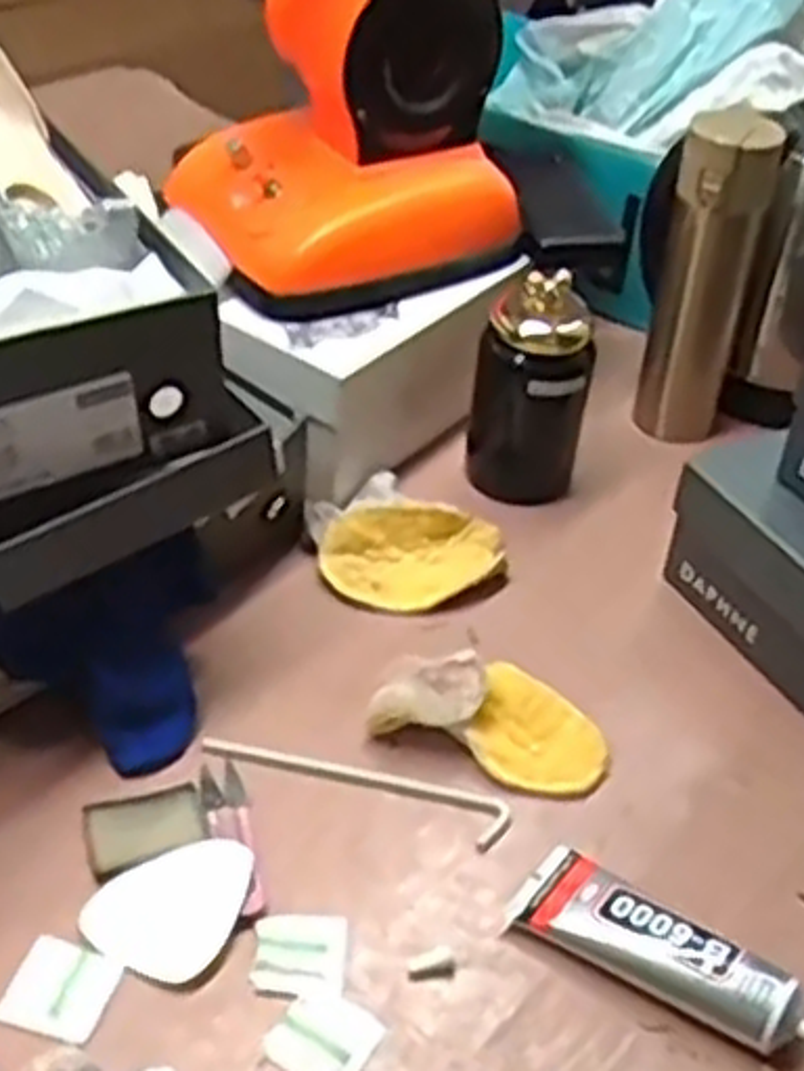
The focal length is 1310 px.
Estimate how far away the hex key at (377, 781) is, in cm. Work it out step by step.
Opposite edges: (205, 736), (500, 841)
True span ≈ 17.2 cm
Apparent span = √((500 − 205)² + (841 − 736)²) = 313 px
Depth = focal length × true span / apparent span = 1310 × 17.2 / 313 = 72.0 cm
